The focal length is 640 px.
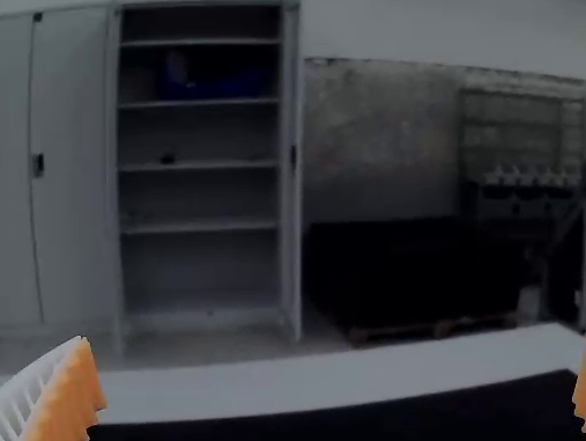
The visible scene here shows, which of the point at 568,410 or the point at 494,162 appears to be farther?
the point at 494,162

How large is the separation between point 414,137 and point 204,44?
1.53m

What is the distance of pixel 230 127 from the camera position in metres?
3.70

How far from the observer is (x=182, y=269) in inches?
151.23

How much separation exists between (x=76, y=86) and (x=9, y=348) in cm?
150.9

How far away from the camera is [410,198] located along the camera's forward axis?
4.18 meters

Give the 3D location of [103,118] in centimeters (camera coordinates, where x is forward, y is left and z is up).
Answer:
(328.4, 104.4, 56.1)

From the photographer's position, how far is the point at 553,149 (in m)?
4.31

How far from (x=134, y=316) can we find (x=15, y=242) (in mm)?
873

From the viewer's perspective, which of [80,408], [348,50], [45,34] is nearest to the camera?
[80,408]

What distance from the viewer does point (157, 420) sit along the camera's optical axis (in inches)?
37.11

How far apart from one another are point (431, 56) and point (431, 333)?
1.82 meters

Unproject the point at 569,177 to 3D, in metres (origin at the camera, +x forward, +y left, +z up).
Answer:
(4.332, -2.025, 0.336)

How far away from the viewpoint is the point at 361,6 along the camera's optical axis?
12.736ft

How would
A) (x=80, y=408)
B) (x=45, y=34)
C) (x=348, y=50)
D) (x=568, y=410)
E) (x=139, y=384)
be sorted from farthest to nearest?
1. (x=348, y=50)
2. (x=45, y=34)
3. (x=139, y=384)
4. (x=568, y=410)
5. (x=80, y=408)

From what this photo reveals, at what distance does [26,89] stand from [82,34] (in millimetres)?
443

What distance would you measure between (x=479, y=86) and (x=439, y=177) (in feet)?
2.30

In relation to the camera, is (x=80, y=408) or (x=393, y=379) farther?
(x=393, y=379)

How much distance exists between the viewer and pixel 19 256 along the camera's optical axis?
333.4 centimetres

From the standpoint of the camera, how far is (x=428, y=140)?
413.8 centimetres

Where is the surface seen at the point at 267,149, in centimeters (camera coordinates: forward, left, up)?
(376.3, 15.3, 41.8)

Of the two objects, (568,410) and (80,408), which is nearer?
(80,408)

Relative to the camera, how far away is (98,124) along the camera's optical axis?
129.92 inches
